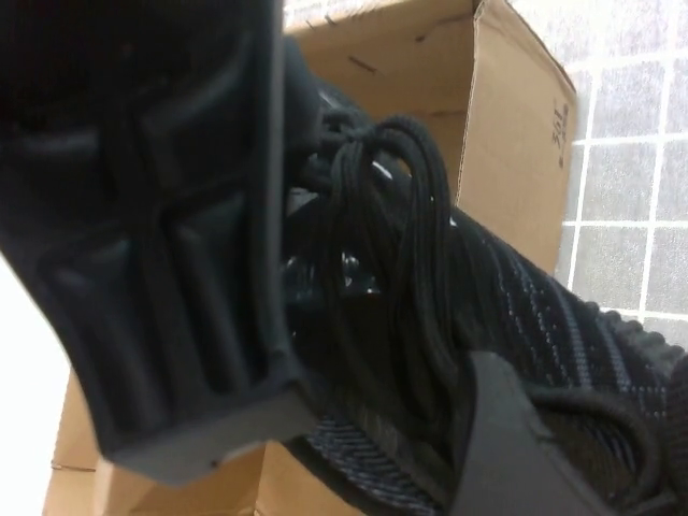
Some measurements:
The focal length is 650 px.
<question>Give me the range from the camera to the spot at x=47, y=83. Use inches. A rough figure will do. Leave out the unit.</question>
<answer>3</answer>
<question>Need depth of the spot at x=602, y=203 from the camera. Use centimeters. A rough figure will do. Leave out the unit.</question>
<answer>37</answer>
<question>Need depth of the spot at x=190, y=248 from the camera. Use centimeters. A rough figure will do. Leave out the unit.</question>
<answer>8</answer>
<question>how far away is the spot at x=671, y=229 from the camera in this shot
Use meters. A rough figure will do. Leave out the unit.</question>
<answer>0.35</answer>
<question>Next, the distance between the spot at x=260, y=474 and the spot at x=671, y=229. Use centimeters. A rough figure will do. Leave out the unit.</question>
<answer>32</answer>
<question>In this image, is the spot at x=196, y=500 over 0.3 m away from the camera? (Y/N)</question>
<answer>Y</answer>
